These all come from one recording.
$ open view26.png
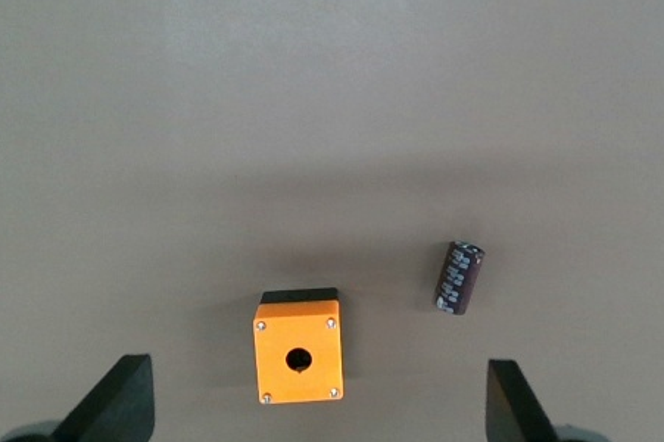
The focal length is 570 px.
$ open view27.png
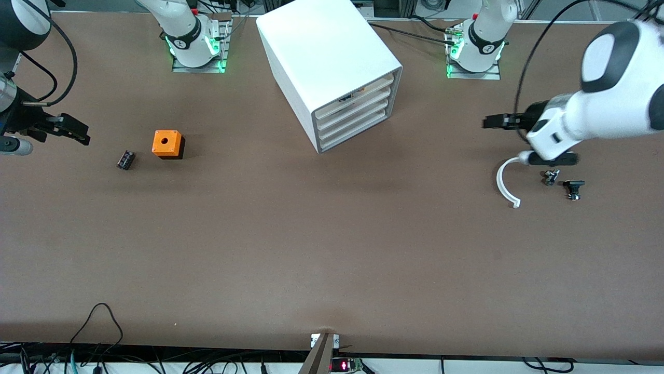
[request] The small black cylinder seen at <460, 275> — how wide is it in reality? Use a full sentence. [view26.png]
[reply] The width of the small black cylinder seen at <460, 275> is 0.031 m.
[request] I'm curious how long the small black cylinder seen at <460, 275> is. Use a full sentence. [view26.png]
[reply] The real-world length of the small black cylinder seen at <460, 275> comes to approximately 0.067 m.
